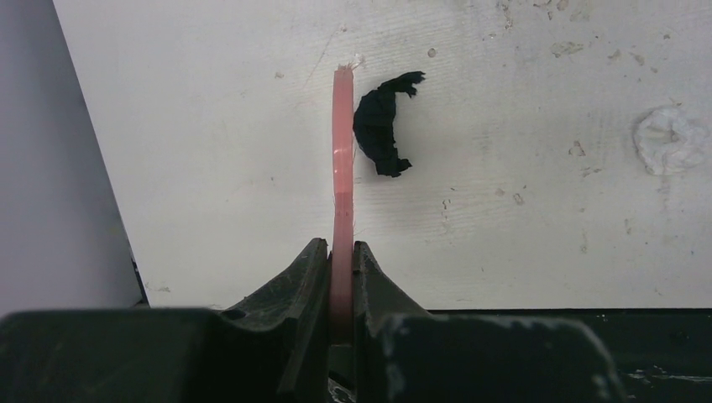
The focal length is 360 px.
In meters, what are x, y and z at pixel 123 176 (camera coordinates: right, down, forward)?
(-0.260, -0.033, 0.405)

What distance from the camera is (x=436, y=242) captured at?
34.3cm

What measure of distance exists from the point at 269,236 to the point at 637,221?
33.6 centimetres

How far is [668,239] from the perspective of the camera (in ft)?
0.98

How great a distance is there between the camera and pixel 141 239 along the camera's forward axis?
1.394 feet

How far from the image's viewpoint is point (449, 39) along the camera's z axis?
0.29m

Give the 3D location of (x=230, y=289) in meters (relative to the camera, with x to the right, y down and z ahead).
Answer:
(-0.141, 0.095, 0.414)

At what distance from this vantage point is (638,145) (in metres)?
0.28

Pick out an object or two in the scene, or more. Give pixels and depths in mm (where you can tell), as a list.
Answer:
- white scrap (672,141): 272 mm
- pink brush (342,142)
- table (210,127): 363 mm
- dark scrap (382,127): 316 mm

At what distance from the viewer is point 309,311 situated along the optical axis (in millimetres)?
81

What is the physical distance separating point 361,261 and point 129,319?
0.276 feet

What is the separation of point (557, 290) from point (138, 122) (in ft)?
1.48

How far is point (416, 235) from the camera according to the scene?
1.135 feet

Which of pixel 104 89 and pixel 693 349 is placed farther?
pixel 104 89

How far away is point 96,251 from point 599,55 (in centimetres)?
55.2

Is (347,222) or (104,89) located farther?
(104,89)

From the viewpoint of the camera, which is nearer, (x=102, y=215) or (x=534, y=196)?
(x=534, y=196)

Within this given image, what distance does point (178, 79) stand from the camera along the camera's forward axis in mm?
357
